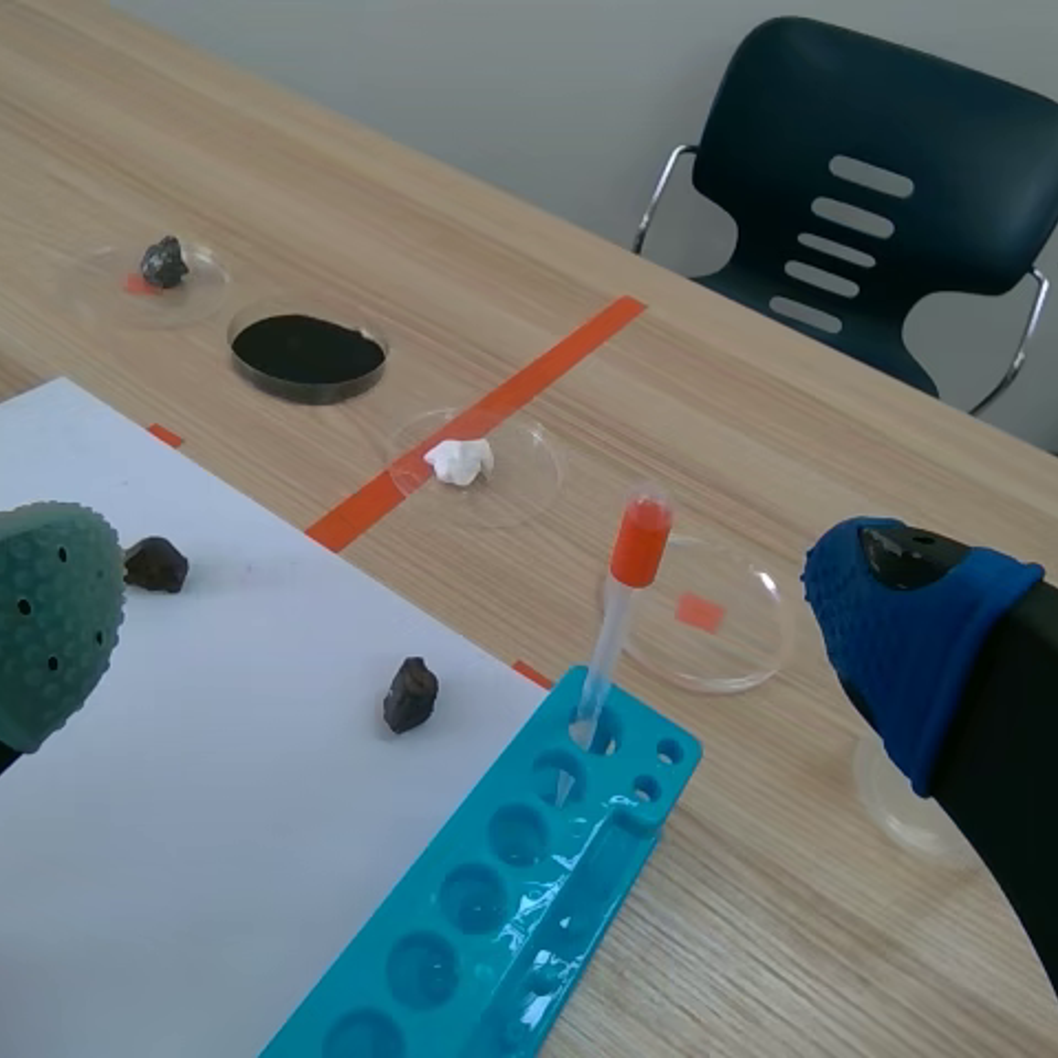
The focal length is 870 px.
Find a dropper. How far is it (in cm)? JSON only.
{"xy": [605, 640], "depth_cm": 24.7}
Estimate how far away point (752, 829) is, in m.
0.34
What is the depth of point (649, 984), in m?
0.29
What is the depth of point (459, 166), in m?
1.35
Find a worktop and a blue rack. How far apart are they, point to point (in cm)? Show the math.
Worktop: pixel (162, 155), depth ~ 61.9 cm
Blue rack: pixel (492, 929), depth ~ 22.3 cm
Offset across the image ~ 45.8 cm
Depth offset = 61.9 - 22.3 = 39.6 cm
Total distance = sqrt(offset across the image**2 + depth offset**2) = sqrt(45.8**2 + 39.6**2) = 60.5 cm
